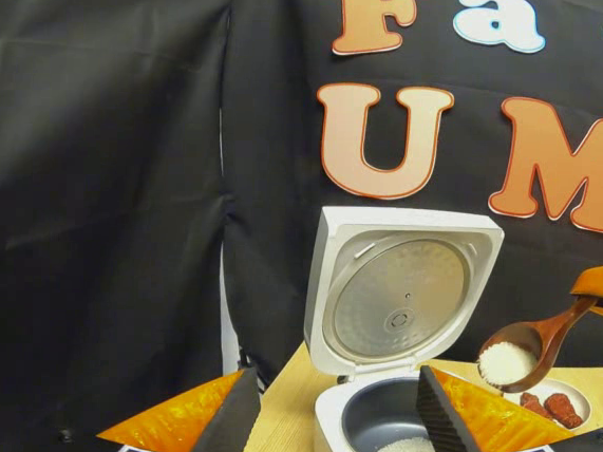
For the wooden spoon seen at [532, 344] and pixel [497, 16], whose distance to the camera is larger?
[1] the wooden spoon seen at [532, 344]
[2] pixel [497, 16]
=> 2
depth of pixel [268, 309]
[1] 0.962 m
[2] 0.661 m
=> 1
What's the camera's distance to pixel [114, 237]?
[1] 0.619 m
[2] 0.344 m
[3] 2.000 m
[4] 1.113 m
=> 1
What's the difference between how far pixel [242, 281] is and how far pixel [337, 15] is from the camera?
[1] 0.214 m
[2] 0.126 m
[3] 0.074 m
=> 1
